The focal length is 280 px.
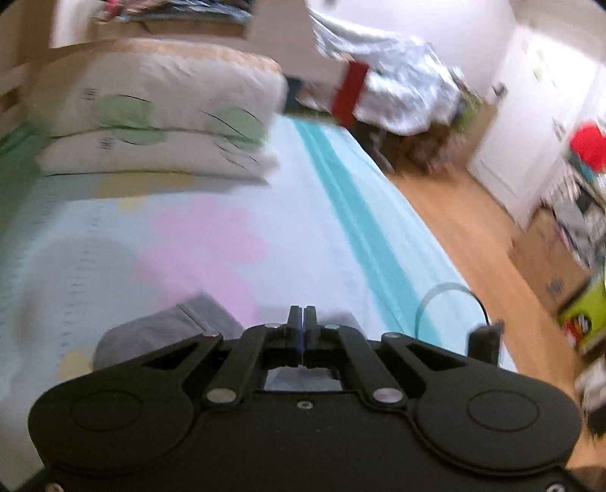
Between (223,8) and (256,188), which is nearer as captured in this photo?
(256,188)

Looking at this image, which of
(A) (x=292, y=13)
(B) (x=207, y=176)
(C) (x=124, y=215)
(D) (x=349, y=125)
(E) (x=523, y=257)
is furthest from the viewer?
(E) (x=523, y=257)

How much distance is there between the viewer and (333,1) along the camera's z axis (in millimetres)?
1457

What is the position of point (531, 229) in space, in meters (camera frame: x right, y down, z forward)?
(1.485, -0.082, 1.394)

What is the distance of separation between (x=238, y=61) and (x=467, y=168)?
9.381 feet

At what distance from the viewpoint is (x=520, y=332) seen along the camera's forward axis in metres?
1.10

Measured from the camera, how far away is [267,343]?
0.309ft

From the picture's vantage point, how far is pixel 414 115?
1544mm

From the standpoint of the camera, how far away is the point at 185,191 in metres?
0.57

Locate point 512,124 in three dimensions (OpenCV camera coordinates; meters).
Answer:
(1.996, -1.125, 1.971)

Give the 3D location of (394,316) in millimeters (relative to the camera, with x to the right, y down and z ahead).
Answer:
(169, 142, 497)

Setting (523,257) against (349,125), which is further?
(523,257)

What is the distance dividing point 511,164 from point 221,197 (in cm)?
269.8

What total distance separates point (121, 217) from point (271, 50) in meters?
0.84

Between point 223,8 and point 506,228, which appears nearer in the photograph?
point 223,8

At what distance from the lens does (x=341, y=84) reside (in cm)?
106.4

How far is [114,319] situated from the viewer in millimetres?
330

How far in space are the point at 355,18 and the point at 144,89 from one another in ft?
6.30

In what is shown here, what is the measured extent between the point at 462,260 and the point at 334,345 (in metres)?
1.52

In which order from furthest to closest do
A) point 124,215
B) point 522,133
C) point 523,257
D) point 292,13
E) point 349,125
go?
1. point 522,133
2. point 523,257
3. point 349,125
4. point 292,13
5. point 124,215

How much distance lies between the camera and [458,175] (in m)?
2.40

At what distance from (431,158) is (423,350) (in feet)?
7.69

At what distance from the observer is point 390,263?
60.2cm
